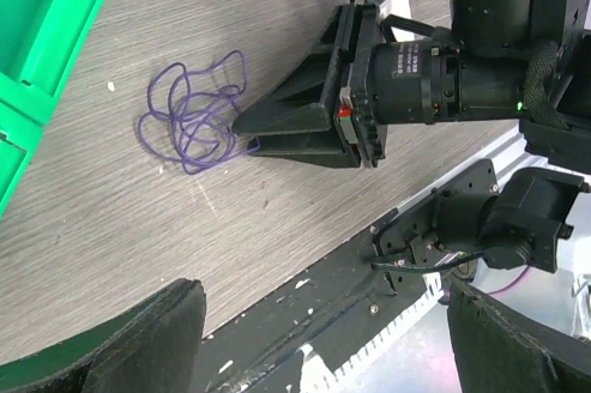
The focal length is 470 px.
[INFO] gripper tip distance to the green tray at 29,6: 259mm.
